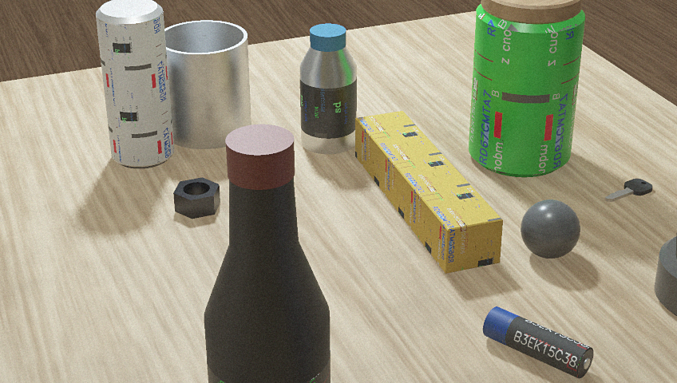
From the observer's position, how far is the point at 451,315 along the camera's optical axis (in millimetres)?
792

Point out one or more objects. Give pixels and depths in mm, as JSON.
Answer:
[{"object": "battery", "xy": [538, 341], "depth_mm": 737}]

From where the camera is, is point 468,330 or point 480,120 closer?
point 468,330

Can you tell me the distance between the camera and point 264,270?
1.723 feet

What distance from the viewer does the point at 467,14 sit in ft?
4.22

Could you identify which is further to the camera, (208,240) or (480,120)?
(480,120)

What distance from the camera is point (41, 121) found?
1057mm

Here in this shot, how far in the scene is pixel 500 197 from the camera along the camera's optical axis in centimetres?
93.3

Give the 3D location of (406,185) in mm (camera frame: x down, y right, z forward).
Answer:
(-5, 52, 883)

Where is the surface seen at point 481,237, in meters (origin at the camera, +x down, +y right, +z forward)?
(0.033, 0.102, 0.831)

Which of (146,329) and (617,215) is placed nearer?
(146,329)

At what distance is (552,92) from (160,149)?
32.3 centimetres

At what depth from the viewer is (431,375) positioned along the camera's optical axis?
736mm

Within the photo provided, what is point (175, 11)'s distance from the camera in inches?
141.52

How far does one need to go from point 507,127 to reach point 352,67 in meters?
0.14

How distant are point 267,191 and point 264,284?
45mm

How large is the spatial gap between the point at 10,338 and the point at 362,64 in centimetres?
51.5

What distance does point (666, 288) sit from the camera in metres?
0.79
